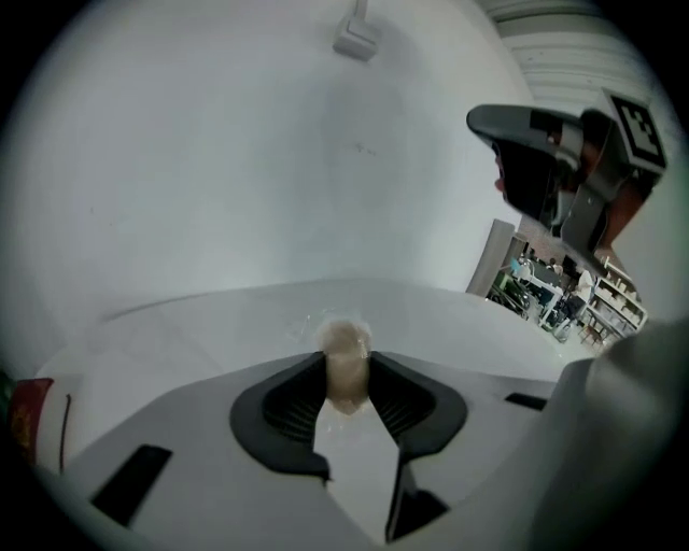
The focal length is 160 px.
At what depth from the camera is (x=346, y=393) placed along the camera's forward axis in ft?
0.292

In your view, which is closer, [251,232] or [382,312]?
[251,232]

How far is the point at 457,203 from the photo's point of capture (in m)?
0.496

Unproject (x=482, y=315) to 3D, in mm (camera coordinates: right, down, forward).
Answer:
(363, 106, 344)

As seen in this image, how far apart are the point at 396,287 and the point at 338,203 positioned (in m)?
0.256

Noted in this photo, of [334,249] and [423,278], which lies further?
[423,278]

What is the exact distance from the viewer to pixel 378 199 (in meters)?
0.361

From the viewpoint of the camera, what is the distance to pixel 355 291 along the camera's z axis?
0.381 meters

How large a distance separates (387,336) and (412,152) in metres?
0.435

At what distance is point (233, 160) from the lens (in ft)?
0.671

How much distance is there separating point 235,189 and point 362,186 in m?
0.252

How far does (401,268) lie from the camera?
1.669 ft

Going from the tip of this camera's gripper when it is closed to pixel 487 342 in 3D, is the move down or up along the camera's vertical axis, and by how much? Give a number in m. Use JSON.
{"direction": "down", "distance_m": 0.089}

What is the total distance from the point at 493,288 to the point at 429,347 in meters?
1.129

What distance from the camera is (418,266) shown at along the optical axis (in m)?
0.547

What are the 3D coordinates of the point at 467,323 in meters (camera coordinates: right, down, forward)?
(0.286, 0.111, 0.315)

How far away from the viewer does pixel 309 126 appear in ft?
0.748

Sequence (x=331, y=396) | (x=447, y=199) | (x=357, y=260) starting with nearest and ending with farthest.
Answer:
(x=331, y=396)
(x=357, y=260)
(x=447, y=199)

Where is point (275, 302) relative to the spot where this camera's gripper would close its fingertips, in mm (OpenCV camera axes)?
(-143, 0, 191)

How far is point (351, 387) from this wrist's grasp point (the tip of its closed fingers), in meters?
0.027

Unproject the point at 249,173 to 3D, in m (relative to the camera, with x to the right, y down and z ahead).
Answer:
(-0.162, -0.174, 0.227)

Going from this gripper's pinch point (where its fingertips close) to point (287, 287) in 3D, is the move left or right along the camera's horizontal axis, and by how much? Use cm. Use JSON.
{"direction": "left", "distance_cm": 13.3}

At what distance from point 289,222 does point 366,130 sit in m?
0.252

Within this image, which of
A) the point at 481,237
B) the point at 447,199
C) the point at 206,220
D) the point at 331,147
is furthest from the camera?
the point at 481,237

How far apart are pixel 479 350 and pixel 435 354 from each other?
0.120 meters

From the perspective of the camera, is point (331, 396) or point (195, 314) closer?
point (331, 396)

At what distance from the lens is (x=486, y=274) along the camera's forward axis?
79.1 centimetres
